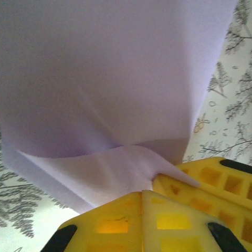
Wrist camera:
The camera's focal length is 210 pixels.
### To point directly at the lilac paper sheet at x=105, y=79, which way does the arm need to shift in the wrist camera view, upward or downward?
To aim directly at the lilac paper sheet at x=105, y=79, the end effector must shift, in its own camera frame, up.

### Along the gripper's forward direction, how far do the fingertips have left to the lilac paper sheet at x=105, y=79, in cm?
Only counting the approach direction, the lilac paper sheet at x=105, y=79 is forward of the fingertip plane by 1.7 cm.

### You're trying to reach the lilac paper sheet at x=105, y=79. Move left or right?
From the hand's current position, the lilac paper sheet at x=105, y=79 is to the left.

